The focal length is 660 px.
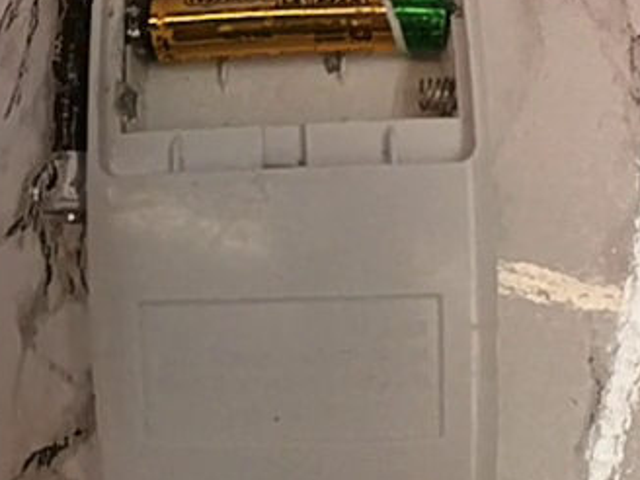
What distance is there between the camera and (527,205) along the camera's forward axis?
0.319 ft

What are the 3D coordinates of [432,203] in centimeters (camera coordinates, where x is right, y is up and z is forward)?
(1.4, 0.4, 8.0)

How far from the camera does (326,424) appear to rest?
0.078 m

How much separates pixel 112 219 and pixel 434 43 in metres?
0.050

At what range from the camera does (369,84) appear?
91 mm

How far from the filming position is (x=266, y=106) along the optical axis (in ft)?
0.300

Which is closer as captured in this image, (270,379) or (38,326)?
(270,379)

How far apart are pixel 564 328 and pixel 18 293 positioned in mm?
87

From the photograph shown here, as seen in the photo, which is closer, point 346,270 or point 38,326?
point 346,270

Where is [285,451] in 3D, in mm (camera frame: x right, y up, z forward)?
(-4, -26, 78)

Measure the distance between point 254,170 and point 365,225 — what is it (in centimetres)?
1.5

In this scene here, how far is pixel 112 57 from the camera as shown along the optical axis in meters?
0.085

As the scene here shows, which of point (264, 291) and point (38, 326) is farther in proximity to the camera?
point (38, 326)

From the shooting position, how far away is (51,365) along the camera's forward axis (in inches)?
3.91

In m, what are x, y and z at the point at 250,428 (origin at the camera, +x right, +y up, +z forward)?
(-0.008, -0.023, 0.079)

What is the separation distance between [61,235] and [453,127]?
0.205 feet

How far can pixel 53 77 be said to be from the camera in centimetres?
10.1

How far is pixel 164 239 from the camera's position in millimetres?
81

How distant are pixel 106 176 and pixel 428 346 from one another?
0.046 metres

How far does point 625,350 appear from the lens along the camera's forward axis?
0.314ft

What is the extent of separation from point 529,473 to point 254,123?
68 mm
